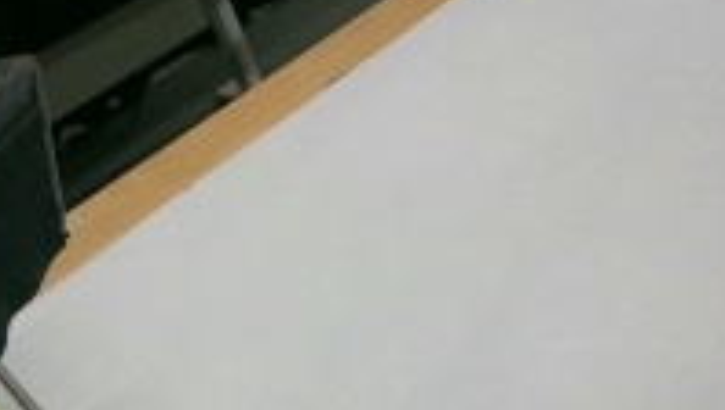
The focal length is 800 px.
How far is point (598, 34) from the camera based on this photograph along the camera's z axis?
0.472m

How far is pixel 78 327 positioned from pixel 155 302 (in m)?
0.038

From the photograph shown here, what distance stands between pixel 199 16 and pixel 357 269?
166.1cm

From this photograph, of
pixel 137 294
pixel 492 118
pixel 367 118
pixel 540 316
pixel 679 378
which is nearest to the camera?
pixel 679 378

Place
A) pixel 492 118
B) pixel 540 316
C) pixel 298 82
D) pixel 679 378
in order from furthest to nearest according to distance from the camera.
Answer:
pixel 298 82 → pixel 492 118 → pixel 540 316 → pixel 679 378

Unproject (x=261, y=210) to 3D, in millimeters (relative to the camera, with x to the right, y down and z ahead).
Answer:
(-53, 2, 423)

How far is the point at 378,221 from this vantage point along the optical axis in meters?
0.386

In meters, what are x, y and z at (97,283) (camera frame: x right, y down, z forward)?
(-0.135, 0.039, 0.412)

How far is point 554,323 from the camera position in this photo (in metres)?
0.303

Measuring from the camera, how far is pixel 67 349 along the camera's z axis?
1.232 ft

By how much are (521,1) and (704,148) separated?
220 mm

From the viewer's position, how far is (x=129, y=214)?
19.50 inches

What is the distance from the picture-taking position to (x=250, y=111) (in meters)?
0.565

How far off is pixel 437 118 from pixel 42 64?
1.491 meters

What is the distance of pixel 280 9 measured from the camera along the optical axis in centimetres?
249.5

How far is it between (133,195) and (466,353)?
0.287 meters

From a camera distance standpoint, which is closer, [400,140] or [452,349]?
[452,349]

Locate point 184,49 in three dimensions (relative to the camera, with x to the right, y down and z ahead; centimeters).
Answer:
(-53.4, -47.1, 236.7)

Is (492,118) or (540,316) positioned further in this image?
(492,118)

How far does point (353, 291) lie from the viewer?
0.352 meters

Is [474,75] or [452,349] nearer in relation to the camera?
[452,349]

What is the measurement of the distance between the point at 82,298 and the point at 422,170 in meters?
0.183

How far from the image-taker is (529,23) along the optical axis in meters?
0.510
